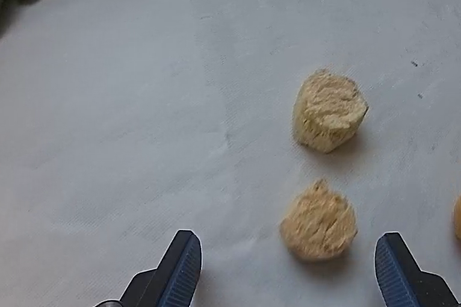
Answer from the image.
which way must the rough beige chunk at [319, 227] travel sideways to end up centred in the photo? left
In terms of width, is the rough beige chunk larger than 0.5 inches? yes
